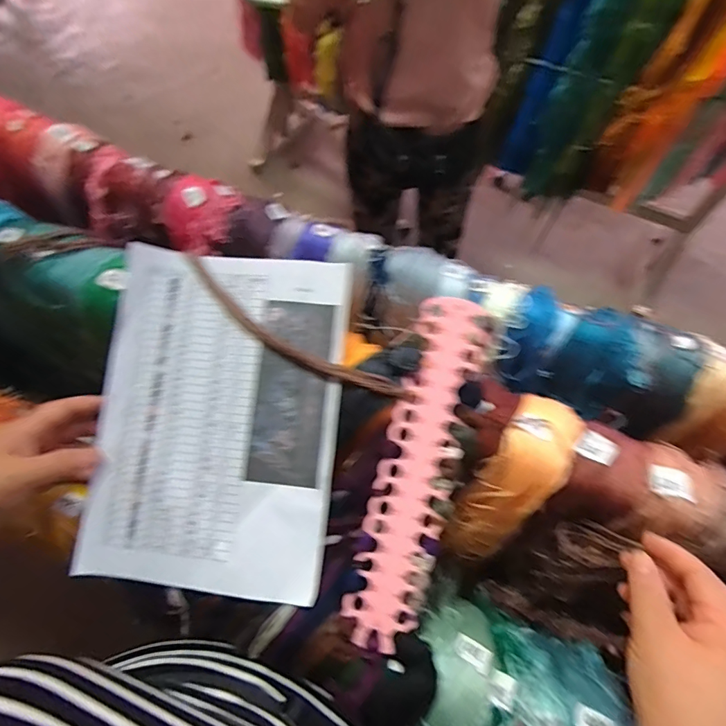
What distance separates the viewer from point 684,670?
0.252 metres

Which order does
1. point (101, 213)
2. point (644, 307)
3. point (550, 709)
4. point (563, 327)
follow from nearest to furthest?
point (550, 709)
point (563, 327)
point (101, 213)
point (644, 307)

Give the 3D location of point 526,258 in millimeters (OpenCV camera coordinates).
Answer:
(745, -474, 1924)

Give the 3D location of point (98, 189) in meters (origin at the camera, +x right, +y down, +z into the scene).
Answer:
(-0.352, -0.230, 0.562)

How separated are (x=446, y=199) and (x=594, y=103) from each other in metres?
0.560

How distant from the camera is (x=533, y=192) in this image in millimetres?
1682

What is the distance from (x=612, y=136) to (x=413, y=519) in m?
1.535

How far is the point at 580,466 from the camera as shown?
0.350 meters

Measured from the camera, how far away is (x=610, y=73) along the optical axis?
123.9 centimetres

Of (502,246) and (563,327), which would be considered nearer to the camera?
(563,327)

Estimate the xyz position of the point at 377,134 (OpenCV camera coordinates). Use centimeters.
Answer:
(3.1, -50.3, 93.1)

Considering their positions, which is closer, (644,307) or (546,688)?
(546,688)

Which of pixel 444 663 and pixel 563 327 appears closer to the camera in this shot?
pixel 444 663

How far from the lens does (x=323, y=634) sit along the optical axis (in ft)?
1.124

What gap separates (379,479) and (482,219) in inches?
65.57

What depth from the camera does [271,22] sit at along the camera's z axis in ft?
5.111

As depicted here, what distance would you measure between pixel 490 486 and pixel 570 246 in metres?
1.809

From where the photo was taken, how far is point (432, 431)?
0.358 meters

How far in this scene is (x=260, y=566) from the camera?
356 millimetres

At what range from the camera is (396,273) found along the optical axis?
52.4 cm

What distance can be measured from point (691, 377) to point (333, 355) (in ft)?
1.303

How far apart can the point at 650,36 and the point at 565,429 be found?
1.362 meters

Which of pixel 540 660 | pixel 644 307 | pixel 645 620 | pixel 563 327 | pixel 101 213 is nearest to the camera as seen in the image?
pixel 645 620
